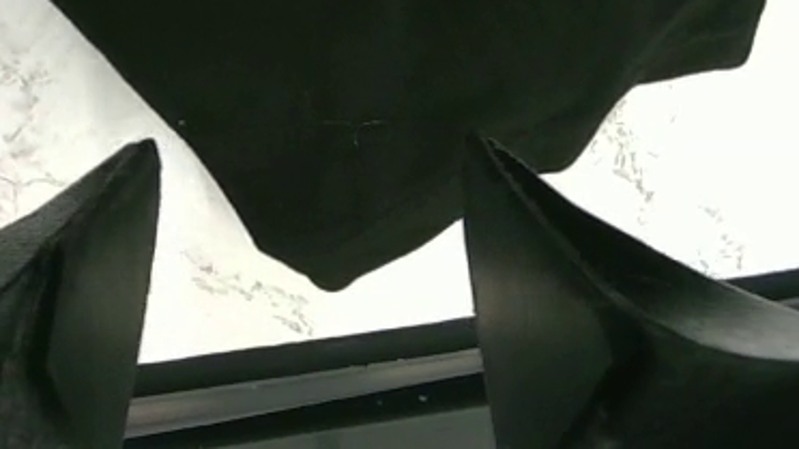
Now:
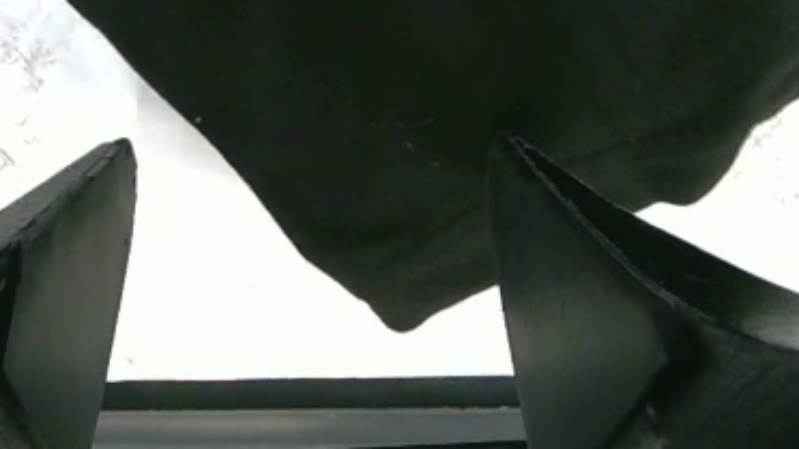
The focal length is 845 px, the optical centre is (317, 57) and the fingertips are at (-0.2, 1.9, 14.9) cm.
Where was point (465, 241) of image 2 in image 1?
[398, 224]
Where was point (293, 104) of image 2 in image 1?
[261, 108]
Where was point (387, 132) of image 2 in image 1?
[338, 130]
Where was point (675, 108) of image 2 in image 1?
[561, 99]
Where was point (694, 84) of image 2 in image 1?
[574, 78]
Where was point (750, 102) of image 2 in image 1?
[611, 91]
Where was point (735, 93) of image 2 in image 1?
[602, 85]
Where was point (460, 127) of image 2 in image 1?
[399, 126]
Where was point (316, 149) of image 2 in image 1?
[277, 146]
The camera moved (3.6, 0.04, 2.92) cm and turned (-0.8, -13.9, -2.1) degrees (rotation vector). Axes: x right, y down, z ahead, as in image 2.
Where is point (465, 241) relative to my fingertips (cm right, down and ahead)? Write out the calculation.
In image 1: (398, 224)
Lens distortion: small
Without the rotation = (398, 224) rotated by (0.8, 13.9, 2.1) degrees = (607, 227)
Parallax in x = 607 - 465 = 142 px
Pixels from centre = 607 - 317 = 290 px
Depth = (focal length × move right - pixels from centre × move ahead) / parallax = (845 × 3.6 - 290 × 2.92) / 142 = (3042 - 846.8) / 142 = 2195.2 / 142 = 15.5 cm
Right of the camera = (x - centre x) × depth / focal length = (465 - 317) × 15.5 / 845 = 2.7 cm
Down from the camera = (y - centre y) × depth / focal length = (241 - 57) × 15.5 / 845 = 3.4 cm
From the fingertips = (right, down, depth) - fingertips = (2.7, 3.4, 15.5) - (-0.2, 1.9, 14.9) = (2.9, 1.5, 0.6) cm
If I closed now, would that point be between the fingertips? maybe
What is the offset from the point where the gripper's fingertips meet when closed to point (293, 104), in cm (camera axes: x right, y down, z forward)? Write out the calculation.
In image 1: (261, 108)
Lens distortion: small
Without the rotation = (261, 108) rotated by (0.8, 13.9, 2.1) degrees = (466, 98)
Parallax in x = 466 - 293 = 173 px
Pixels from centre = 466 - 317 = 149 px
Depth = (focal length × move right - pixels from centre × move ahead) / parallax = (845 × 3.6 - 149 × 2.92) / 173 = (3042 - 435.08) / 173 = 2606.92 / 173 = 15.1 cm
Right of the camera = (x - centre x) × depth / focal length = (293 - 317) × 15.1 / 845 = -0.4 cm
Down from the camera = (y - centre y) × depth / focal length = (104 - 57) × 15.1 / 845 = 0.8 cm
From the fingertips = (right, down, depth) - fingertips = (-0.4, 0.8, 15.1) - (-0.2, 1.9, 14.9) = (-0.2, -1.1, 0.2) cm
If I closed now, would that point be between the fingertips? maybe
